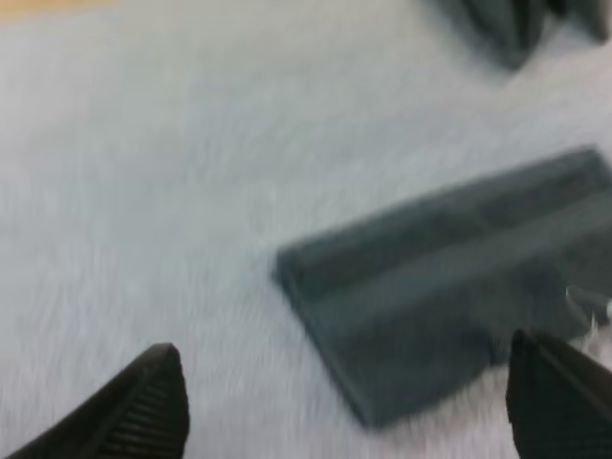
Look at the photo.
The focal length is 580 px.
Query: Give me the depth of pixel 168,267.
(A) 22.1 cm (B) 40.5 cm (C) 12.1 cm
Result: B
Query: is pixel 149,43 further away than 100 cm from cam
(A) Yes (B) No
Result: B
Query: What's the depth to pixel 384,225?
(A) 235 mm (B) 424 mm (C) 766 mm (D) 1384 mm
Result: B
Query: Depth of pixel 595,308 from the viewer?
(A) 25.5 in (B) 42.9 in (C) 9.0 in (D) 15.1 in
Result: D
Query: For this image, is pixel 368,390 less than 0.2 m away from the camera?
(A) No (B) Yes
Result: A
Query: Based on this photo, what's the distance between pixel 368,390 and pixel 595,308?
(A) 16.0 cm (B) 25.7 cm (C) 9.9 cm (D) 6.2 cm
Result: A
